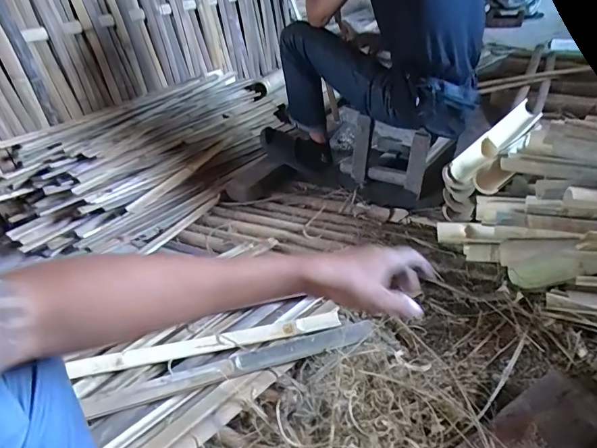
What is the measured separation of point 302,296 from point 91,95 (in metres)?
1.169

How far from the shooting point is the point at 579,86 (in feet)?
6.616

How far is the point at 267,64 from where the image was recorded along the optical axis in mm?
2500

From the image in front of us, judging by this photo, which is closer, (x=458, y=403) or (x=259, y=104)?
(x=458, y=403)

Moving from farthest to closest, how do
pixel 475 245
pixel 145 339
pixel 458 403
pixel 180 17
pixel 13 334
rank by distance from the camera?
1. pixel 180 17
2. pixel 475 245
3. pixel 145 339
4. pixel 458 403
5. pixel 13 334

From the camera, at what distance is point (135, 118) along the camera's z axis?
1.648 meters

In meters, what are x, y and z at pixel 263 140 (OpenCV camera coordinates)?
(-0.136, -0.328, 1.627)

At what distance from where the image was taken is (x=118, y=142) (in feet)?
5.069

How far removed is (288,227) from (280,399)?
67.3 cm

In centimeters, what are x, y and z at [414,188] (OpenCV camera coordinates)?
(40.0, -12.3, 144.3)

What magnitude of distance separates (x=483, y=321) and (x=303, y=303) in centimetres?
43.8

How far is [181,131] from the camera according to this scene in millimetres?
1735

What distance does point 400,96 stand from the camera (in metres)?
1.363

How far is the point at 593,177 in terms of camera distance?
1.022 m

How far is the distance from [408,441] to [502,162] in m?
0.818

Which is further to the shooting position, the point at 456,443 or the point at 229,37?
the point at 229,37

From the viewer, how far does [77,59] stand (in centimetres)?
142.0

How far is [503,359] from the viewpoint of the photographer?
35.10 inches

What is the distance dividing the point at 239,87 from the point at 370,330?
5.081 ft

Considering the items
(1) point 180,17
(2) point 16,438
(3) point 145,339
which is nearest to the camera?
(2) point 16,438

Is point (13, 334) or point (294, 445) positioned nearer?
point (13, 334)

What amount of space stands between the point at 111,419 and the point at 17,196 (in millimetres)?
962

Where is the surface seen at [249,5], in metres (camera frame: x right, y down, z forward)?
(-0.303, -1.353, 2.586)
